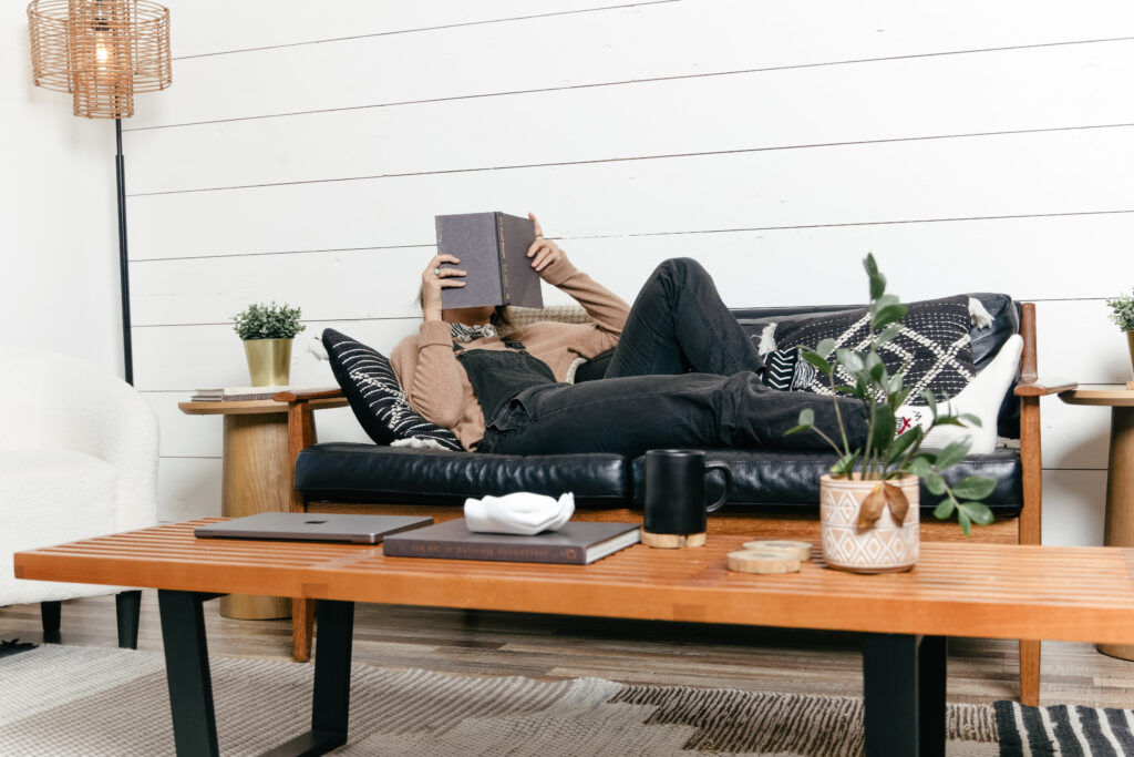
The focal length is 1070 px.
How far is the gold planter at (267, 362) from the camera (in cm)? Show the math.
Endpoints: (242, 342), (293, 342)
Real size: about 13.6 cm
Size in pixels = 293 - 242 = 51 px
Distance from the camera = focal length * real size / size in pixels = 1070 * 13.6 / 51 = 285.3 cm
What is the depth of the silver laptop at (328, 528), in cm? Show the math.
Endpoints: (211, 524), (416, 528)
Real size: about 28.3 cm
Size in pixels = sqrt((416 - 211)^2 + (528 - 524)^2) = 205 px
Distance from the camera = focal length * real size / size in pixels = 1070 * 28.3 / 205 = 147.7 cm
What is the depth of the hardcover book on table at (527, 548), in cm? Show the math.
Endpoints: (383, 539), (640, 542)
Real size: about 30.2 cm
Size in pixels = sqrt((640 - 383)^2 + (542 - 539)^2) = 257 px
Distance from the camera = focal length * real size / size in pixels = 1070 * 30.2 / 257 = 125.7 cm
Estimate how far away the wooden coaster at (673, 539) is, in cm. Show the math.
Endpoints: (641, 539), (706, 541)
Real size: about 8.1 cm
Size in pixels = sqrt((706 - 641)^2 + (541 - 539)^2) = 65 px
Distance from the camera = focal length * real size / size in pixels = 1070 * 8.1 / 65 = 133.3 cm
